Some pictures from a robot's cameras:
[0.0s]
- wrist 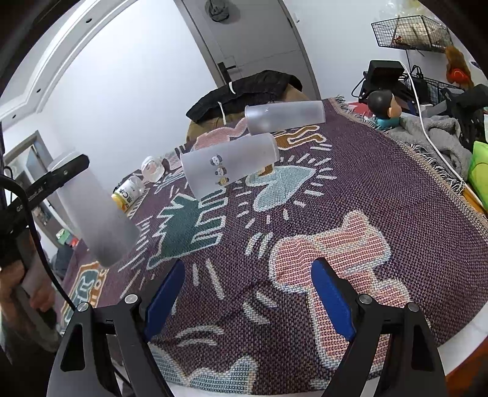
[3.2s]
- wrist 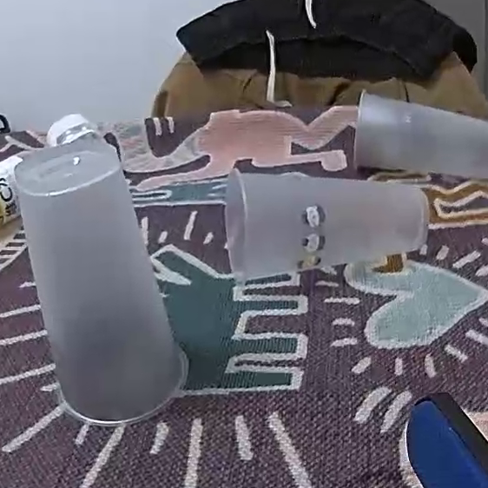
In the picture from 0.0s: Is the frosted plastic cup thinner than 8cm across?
yes
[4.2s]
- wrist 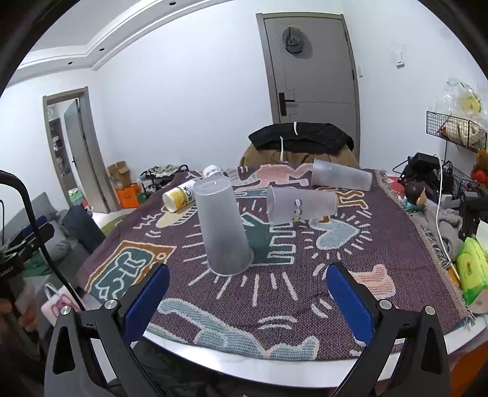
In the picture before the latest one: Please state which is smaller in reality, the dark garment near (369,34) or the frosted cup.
frosted cup
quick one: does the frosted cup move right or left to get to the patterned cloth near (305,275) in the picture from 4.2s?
right
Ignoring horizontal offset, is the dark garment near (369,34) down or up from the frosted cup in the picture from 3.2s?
up
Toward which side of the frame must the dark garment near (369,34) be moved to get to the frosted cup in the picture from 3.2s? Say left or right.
left
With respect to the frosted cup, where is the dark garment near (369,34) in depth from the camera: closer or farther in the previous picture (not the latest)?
farther
